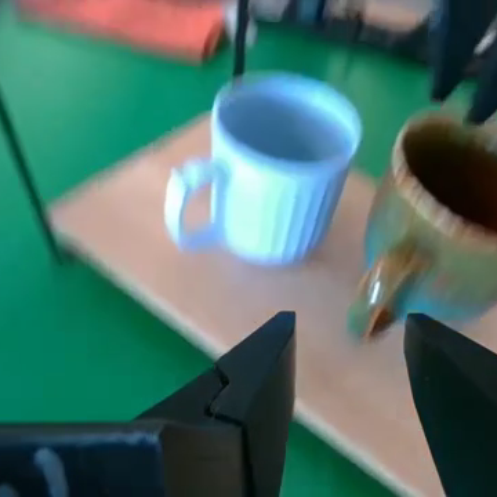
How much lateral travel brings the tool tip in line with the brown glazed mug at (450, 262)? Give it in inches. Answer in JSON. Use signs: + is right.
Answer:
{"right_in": 2.3}
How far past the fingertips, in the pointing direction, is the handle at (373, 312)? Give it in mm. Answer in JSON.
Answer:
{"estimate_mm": 117}
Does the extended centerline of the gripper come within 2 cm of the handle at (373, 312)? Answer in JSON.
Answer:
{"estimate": false}
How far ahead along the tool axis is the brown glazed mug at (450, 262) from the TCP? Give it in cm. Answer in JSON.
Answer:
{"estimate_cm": 10.8}
